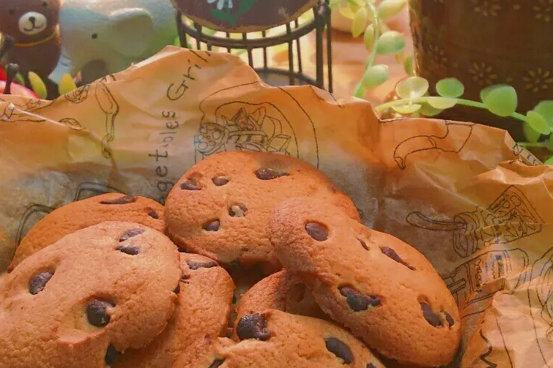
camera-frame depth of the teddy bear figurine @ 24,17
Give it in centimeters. 35.6 centimeters from the camera.
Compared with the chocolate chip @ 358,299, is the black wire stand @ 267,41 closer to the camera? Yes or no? No.
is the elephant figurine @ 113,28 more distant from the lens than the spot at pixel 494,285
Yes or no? Yes.
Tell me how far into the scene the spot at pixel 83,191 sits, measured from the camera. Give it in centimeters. That's 30.5 centimeters.
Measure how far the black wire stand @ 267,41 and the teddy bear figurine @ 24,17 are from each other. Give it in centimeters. Around 8.9 centimeters.
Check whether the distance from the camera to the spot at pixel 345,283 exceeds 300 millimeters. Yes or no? No.
